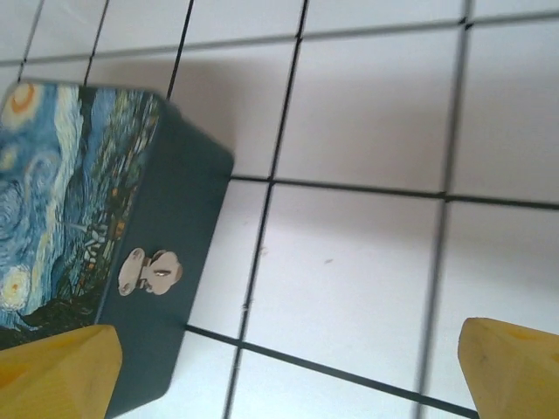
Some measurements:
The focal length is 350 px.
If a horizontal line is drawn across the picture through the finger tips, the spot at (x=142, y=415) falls below it.
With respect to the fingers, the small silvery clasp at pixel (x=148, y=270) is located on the left.
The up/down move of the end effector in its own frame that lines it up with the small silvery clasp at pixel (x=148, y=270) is 3.1 cm down.
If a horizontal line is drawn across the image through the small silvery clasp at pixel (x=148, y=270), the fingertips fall below it.
